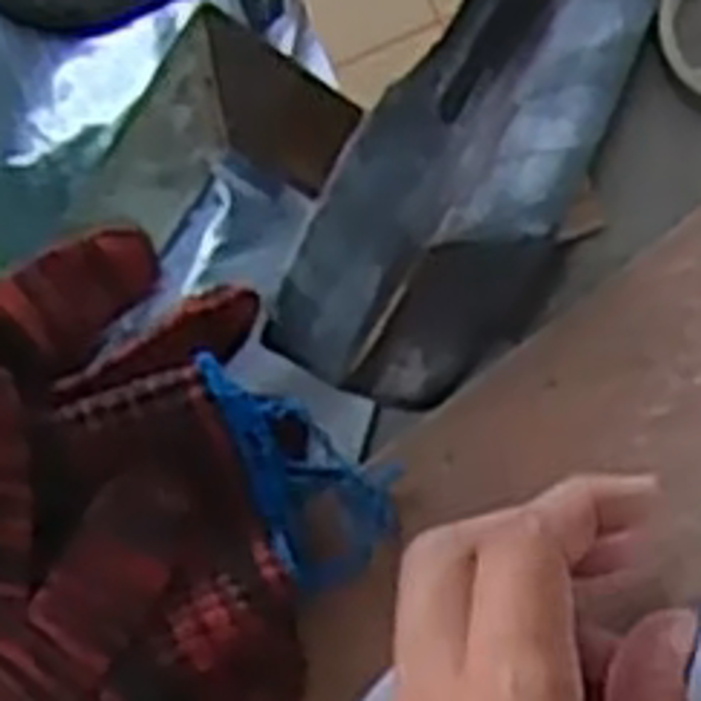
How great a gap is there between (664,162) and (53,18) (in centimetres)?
16.9

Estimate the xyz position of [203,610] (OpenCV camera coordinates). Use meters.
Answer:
(-0.037, 0.064, 0.434)

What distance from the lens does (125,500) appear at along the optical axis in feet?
1.409

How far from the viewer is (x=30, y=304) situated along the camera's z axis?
0.450 m

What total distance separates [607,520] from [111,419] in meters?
0.122

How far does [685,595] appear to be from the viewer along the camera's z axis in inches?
17.42

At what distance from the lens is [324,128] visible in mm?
471

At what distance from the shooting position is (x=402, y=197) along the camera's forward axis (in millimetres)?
455

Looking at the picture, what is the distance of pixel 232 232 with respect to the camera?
0.464 m

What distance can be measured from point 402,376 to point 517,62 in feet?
0.287

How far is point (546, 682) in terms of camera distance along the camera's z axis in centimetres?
37.4

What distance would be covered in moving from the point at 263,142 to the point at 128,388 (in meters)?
0.077

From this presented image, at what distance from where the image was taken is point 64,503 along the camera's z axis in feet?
1.416

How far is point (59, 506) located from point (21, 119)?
4.46 inches

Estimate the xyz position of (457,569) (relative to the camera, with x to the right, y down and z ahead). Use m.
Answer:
(0.024, 0.050, 0.400)

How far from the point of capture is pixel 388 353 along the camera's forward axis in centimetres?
45.9

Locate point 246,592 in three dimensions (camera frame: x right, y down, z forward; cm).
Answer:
(-2.6, 6.0, 43.6)

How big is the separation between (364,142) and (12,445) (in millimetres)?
117
